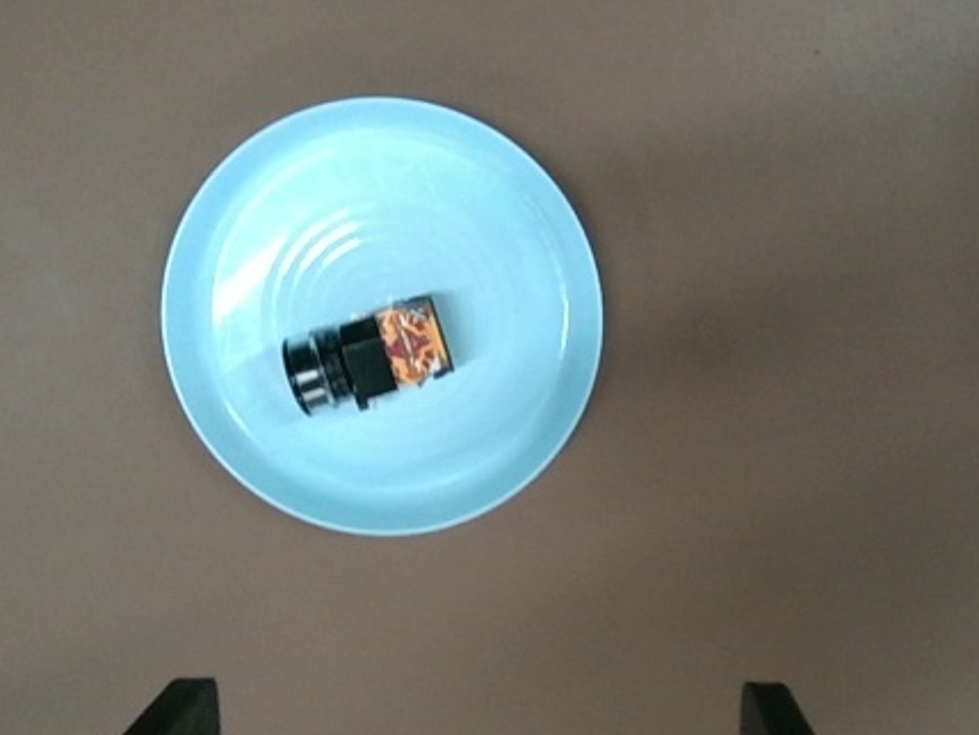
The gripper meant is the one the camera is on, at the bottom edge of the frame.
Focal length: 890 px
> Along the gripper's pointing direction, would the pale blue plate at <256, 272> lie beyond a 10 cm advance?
yes
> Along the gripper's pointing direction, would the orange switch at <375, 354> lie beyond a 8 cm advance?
yes
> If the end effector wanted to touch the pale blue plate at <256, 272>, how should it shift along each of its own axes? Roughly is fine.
left 0.11 m, up 0.10 m, forward 0.22 m
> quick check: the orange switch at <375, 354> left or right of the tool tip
left
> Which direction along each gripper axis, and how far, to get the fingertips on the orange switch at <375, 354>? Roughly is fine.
left 0.06 m, up 0.06 m, forward 0.21 m
